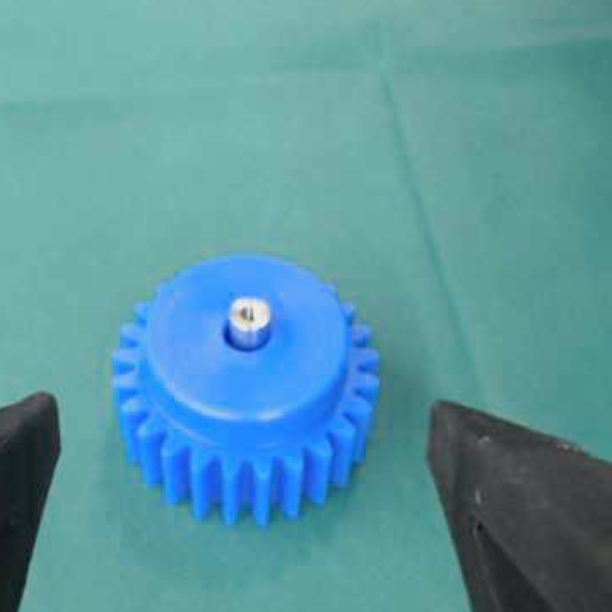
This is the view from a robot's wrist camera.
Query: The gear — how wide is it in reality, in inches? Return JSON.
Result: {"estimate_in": 3.1}
